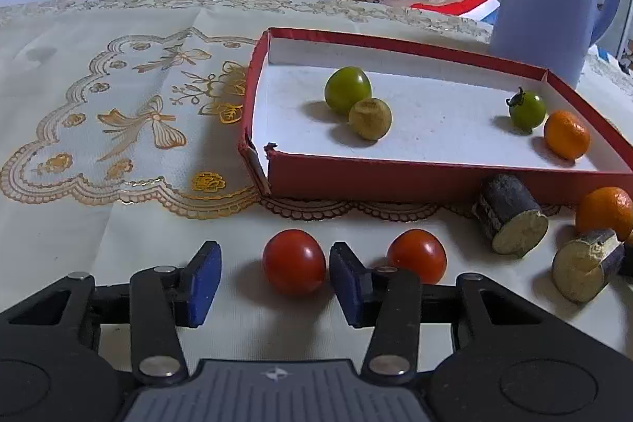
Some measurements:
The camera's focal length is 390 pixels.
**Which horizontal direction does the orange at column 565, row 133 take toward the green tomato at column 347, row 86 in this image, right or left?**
Left

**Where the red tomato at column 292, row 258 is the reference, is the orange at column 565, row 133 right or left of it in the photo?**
Right

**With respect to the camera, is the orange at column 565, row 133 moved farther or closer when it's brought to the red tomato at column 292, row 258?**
Closer

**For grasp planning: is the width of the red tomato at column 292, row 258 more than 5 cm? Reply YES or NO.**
NO

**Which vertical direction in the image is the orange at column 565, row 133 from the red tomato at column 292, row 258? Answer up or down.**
Up

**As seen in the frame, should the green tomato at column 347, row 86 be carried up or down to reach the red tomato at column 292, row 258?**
Down

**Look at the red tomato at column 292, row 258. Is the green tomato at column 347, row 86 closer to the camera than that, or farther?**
Farther

